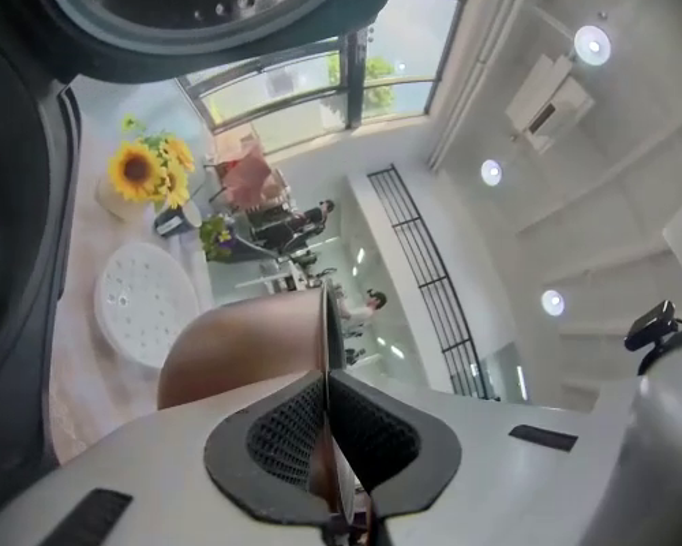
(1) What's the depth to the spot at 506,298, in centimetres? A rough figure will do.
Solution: 450 cm
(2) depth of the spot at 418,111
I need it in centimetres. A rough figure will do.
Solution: 383 cm
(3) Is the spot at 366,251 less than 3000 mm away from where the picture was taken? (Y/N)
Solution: N
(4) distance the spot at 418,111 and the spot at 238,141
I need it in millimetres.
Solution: 3872 mm
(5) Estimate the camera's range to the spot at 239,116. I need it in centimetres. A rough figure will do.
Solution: 263 cm
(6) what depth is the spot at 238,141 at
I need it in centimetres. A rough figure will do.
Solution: 261 cm
